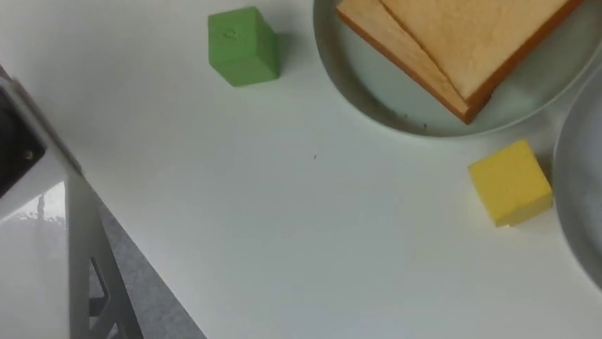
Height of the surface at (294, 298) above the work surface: 0 cm
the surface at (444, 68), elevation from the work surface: 2 cm
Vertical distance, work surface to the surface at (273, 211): 0 cm
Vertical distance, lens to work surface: 38 cm
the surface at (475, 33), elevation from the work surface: 4 cm
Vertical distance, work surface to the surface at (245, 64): 3 cm
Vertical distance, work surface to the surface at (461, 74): 2 cm
